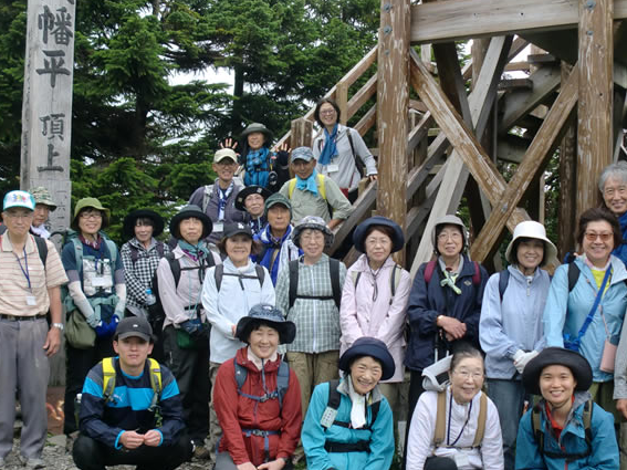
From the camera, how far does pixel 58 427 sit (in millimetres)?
6729

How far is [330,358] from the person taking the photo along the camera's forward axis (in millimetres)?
5385

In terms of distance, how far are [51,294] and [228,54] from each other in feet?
34.9

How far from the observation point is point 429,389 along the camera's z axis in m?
4.52

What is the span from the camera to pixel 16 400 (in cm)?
647

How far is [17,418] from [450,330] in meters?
4.42

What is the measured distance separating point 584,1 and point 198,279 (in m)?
3.63

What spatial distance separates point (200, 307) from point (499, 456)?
2.69 meters

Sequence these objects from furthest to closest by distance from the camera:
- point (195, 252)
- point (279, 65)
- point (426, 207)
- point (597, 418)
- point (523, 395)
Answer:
point (279, 65) > point (426, 207) > point (195, 252) > point (523, 395) > point (597, 418)

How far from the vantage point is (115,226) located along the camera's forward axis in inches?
476

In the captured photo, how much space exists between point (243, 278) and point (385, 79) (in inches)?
81.5

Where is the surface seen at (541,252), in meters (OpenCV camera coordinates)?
(1.52, 0.12, 4.88)

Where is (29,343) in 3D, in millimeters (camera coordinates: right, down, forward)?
(-2218, 848, 5845)

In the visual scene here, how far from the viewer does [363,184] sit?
768 centimetres

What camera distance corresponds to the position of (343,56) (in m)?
17.0

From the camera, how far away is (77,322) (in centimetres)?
622

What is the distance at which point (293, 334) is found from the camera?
5.04m

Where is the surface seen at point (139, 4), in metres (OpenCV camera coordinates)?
(-3.23, -4.28, 14.05)

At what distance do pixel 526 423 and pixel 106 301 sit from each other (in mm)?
3568

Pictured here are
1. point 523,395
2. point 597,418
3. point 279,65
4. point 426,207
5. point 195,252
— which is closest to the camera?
point 597,418

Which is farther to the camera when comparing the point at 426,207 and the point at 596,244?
the point at 426,207

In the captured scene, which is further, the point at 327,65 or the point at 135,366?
the point at 327,65
